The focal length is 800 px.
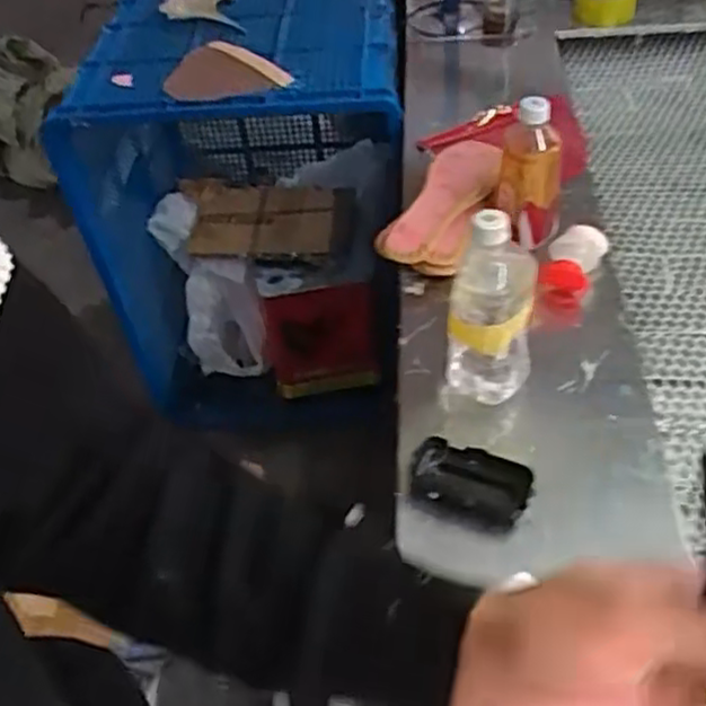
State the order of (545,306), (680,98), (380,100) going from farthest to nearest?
(680,98) > (380,100) > (545,306)

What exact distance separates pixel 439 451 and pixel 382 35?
0.848 m

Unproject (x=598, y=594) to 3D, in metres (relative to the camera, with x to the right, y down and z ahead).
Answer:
(0.091, 0.090, 0.306)

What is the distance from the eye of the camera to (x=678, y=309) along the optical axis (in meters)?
0.913

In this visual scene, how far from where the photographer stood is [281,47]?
1377mm

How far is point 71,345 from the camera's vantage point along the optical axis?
0.329 m

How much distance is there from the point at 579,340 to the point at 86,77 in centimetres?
92.0

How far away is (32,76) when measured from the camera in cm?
205.4

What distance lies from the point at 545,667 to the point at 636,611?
1.55 inches

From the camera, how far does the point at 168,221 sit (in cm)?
156.9

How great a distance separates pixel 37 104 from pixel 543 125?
65.04 inches

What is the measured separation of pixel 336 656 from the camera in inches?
13.92

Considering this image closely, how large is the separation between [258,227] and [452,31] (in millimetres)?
549

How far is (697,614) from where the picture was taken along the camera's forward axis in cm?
29.6

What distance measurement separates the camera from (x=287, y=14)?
131.4cm

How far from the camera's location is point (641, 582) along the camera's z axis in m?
0.308

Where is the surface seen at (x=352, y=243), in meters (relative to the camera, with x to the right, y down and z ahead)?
(-0.001, -0.213, 1.524)

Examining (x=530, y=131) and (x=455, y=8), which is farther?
(x=455, y=8)

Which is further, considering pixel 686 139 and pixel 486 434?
pixel 686 139

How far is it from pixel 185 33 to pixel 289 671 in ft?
3.977

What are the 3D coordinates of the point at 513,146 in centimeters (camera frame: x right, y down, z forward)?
(17.9, -23.1, 87.7)

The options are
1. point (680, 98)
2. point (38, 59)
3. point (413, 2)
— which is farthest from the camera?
point (38, 59)

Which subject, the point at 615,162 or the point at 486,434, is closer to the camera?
the point at 486,434
